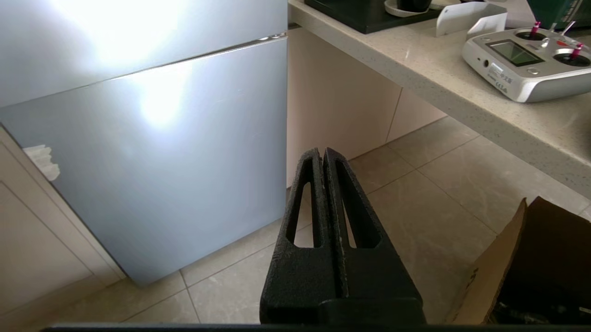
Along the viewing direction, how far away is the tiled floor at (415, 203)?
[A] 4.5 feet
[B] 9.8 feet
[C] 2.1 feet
A
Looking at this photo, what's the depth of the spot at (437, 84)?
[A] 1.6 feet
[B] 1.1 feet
A
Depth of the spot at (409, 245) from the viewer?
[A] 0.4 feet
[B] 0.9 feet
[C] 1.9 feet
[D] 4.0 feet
D
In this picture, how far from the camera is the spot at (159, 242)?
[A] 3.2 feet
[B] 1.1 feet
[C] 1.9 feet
A
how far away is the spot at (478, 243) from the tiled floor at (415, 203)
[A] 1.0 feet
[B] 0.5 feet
A
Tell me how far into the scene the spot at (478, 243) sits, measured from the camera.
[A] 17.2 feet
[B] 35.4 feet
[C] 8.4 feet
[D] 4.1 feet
D
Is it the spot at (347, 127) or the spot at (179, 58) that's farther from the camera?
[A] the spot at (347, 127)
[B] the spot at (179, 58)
A
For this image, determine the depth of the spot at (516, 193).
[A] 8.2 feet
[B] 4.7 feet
B
